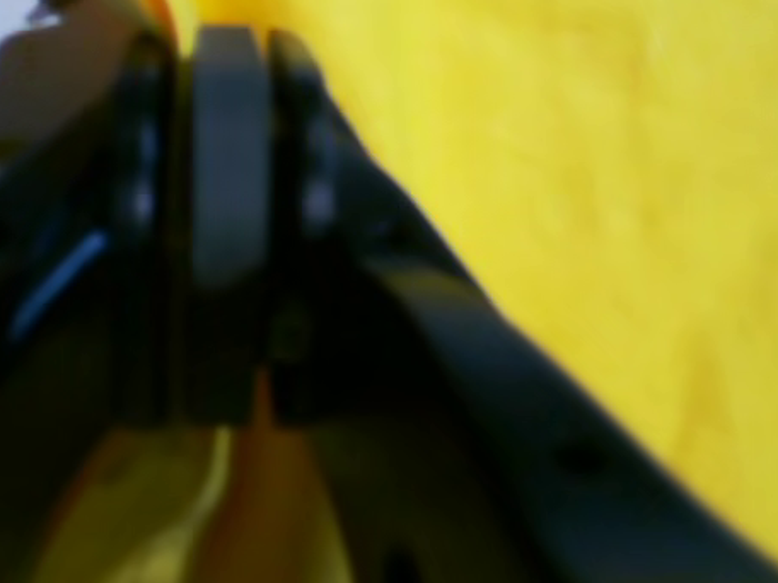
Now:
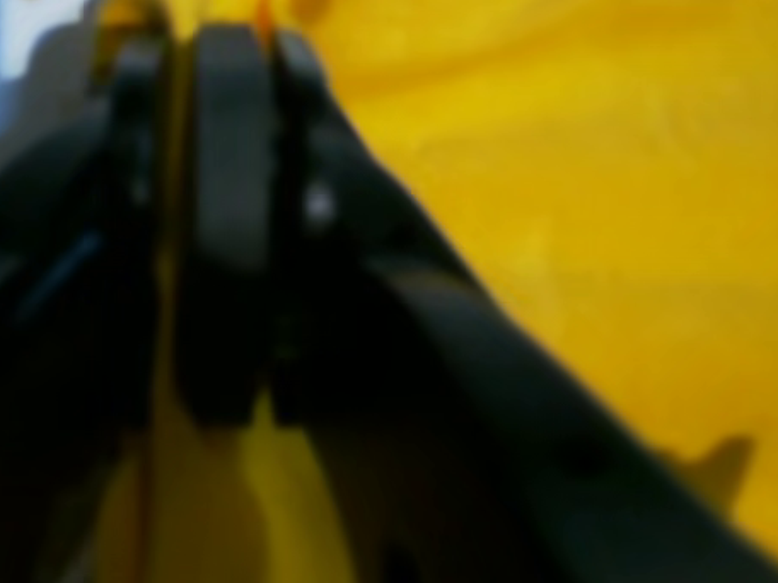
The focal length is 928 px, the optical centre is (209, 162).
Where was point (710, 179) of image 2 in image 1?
out of view
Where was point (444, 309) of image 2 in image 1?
on the gripper
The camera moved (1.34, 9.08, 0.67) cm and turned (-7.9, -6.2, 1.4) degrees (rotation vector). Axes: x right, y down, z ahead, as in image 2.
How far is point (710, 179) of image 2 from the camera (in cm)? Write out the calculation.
Match in image 1: out of view, so can't triangulate
Depth by eye ≈ 12.2 cm
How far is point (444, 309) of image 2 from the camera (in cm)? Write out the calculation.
Match in image 1: it moves with the camera, so can't triangulate
Depth by eye ≈ 7.7 cm
